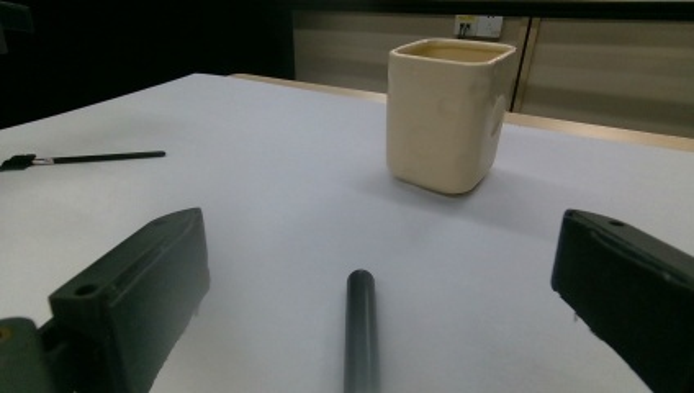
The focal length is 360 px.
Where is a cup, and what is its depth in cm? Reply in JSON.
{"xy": [449, 74], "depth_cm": 24.3}
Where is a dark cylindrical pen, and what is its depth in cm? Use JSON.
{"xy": [362, 374], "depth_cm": 15.7}
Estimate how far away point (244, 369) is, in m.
0.18
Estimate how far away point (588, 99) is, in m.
1.27
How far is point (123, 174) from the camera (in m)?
0.35
